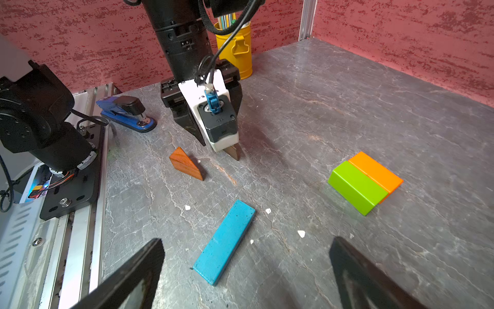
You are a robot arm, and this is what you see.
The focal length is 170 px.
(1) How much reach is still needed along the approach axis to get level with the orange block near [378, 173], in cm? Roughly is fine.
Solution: 13 centimeters
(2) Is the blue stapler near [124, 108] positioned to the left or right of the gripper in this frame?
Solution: Left
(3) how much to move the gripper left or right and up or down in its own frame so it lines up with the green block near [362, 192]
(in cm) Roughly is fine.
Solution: Right 15 centimeters and down 5 centimeters
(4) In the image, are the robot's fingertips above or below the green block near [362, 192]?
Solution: Below
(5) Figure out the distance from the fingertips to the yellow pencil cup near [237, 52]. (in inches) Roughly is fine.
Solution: 17 inches
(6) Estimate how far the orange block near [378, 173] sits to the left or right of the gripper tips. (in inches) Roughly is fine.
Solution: Right 7 inches
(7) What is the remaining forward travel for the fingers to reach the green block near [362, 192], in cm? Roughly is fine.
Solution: 11 centimeters
